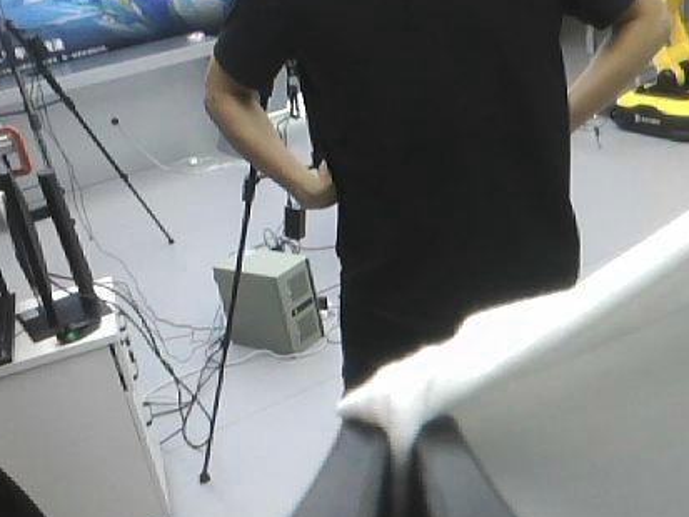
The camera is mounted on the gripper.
Weighing the surface at (312, 392) against the surface at (32, 242) for camera distance, the nearer is the surface at (32, 242).
The camera is separated from the surface at (104, 259) by 4.2m.
The surface at (392, 281) lies at roughly 1.3m from the camera.
